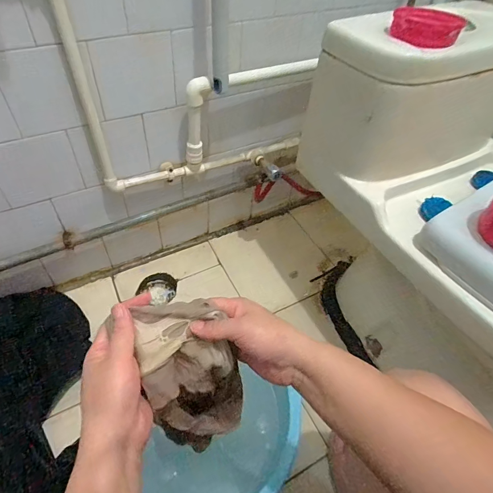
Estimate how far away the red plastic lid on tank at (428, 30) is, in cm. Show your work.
Endpoints: (392, 12), (466, 26)
Actual size ≈ 10.3 cm
Size in pixels = sqrt((466 - 392)^2 + (26 - 12)^2) = 75 px
Focal length ≈ 330 px
Distance = focal length * actual size / size in pixels = 330 * 10.3 / 75 = 45.3 cm
